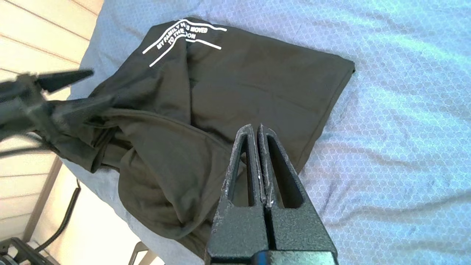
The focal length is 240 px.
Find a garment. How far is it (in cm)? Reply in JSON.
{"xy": [211, 78], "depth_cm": 34.4}
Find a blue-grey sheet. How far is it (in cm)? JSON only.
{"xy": [385, 175], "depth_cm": 26.3}
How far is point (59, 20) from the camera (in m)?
1.03
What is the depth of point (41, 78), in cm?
34.4
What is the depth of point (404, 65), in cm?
26.8
